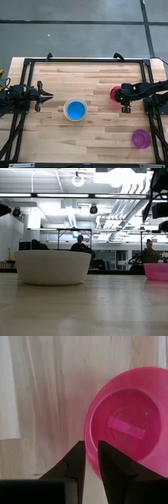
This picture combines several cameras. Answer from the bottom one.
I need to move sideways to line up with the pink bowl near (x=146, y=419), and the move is 2.6 inches right.
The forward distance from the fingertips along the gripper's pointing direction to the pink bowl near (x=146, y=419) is 2.5 inches.
